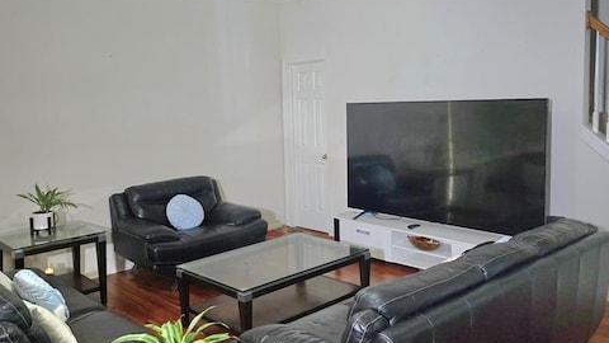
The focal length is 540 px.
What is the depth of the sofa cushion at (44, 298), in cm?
264.5
